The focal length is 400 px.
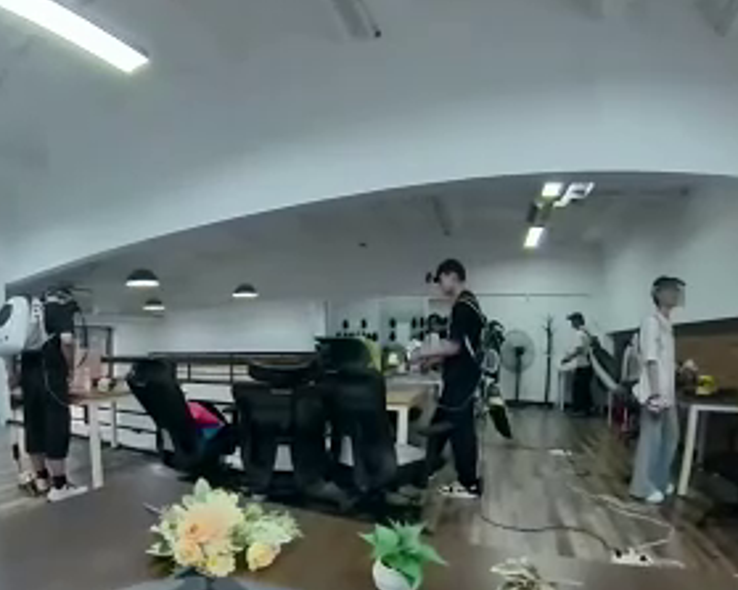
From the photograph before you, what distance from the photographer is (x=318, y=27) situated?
9.815 feet

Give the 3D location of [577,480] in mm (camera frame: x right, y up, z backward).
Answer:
(1901, -1471, -3304)

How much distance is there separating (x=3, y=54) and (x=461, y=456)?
4920mm

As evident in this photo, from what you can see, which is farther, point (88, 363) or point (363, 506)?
point (88, 363)

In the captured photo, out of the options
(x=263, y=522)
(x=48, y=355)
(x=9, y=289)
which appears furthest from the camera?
(x=9, y=289)

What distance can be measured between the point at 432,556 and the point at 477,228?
6.146 meters

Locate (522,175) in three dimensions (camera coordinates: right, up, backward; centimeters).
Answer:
(98.9, 76.0, -269.1)

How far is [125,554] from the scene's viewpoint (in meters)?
0.435

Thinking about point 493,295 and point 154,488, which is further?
point 493,295

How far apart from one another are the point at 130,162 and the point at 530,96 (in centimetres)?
346.6

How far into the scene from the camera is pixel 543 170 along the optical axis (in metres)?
2.612

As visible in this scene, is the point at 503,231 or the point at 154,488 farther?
the point at 503,231

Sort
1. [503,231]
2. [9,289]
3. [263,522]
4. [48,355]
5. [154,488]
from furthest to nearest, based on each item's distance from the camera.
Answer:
[503,231] > [9,289] > [48,355] > [154,488] > [263,522]

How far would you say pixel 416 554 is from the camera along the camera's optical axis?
1.434 feet

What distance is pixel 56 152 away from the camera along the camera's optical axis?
12.709 ft

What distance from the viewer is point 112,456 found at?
304.1 cm

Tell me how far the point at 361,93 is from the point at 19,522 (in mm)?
3207

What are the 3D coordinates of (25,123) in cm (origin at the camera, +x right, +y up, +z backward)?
(-347.8, 214.5, -325.5)

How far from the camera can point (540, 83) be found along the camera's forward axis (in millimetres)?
2660

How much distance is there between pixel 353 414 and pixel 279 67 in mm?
2802

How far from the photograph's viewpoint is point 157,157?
345.0 centimetres

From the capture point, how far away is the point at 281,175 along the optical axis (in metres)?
3.101

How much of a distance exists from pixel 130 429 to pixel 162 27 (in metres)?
3.806
